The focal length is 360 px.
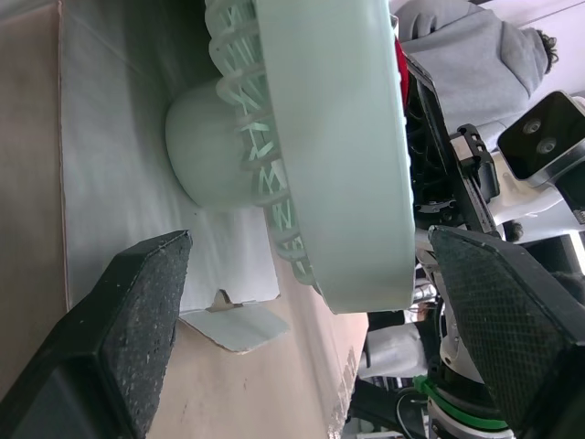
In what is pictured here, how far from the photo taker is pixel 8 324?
0.068 metres

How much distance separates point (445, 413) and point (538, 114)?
0.705 ft

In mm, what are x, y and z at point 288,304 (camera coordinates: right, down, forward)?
(-3, 58, 238)

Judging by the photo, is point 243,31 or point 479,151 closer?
point 243,31

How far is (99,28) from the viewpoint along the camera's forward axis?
10.2 centimetres

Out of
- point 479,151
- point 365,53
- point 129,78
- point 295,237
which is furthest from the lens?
point 479,151

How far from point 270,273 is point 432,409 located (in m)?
0.177

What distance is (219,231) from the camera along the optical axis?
6.07 inches

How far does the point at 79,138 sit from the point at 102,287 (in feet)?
0.149

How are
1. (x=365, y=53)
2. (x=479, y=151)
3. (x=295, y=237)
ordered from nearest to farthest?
(x=365, y=53)
(x=295, y=237)
(x=479, y=151)

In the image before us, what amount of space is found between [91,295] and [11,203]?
0.099ft

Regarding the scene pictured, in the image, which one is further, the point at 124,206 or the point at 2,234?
the point at 124,206

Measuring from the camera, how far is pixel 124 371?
6.0 centimetres

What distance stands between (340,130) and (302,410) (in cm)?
20.6

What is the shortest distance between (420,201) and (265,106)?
5.33 inches

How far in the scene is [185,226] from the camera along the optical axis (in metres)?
0.127

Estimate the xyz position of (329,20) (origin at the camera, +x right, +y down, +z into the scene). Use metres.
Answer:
(0.007, -0.036, 0.065)

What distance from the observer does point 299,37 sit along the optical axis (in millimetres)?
66

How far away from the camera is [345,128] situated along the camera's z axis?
69mm

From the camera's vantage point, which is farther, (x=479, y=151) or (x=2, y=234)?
(x=479, y=151)

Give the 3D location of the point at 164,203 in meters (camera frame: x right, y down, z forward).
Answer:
(-0.042, -0.005, 0.117)

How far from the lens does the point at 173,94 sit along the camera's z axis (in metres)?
0.135

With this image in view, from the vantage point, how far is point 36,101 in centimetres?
8.3
